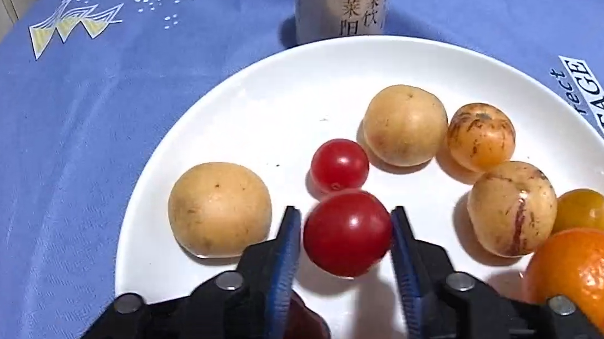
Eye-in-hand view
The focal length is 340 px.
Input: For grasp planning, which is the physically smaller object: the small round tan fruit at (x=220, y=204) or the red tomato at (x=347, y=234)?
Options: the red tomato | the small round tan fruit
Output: the red tomato
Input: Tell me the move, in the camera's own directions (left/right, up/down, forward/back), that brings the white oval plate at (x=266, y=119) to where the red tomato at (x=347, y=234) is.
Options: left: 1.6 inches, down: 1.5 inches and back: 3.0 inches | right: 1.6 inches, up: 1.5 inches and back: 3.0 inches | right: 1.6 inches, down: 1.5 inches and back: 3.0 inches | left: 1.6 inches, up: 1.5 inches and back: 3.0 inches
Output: right: 1.6 inches, down: 1.5 inches and back: 3.0 inches
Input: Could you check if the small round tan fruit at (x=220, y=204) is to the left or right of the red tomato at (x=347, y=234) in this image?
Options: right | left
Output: left
